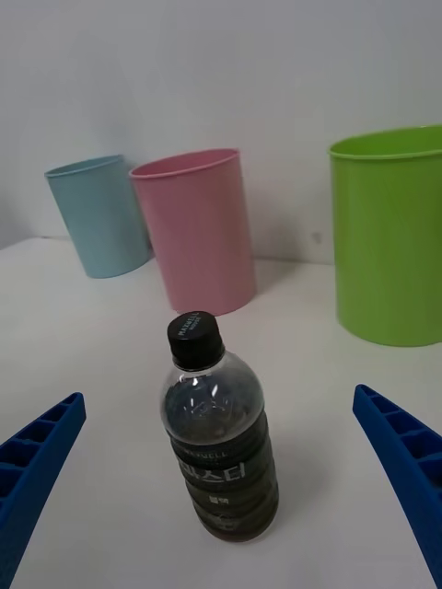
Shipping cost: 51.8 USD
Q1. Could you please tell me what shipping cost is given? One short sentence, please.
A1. The shipping cost is 51.8 USD.

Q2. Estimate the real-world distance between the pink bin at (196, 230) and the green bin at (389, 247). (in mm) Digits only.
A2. 243

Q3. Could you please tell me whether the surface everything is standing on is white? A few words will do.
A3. Yes, it is white.

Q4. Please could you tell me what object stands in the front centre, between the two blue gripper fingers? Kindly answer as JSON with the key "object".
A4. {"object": "bottle"}

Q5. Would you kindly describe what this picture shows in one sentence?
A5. A plastic bottle with a black cap and a dark label stands on a white surface in front of light blue, pink and green bins, with blue gripper fingers at both sides.

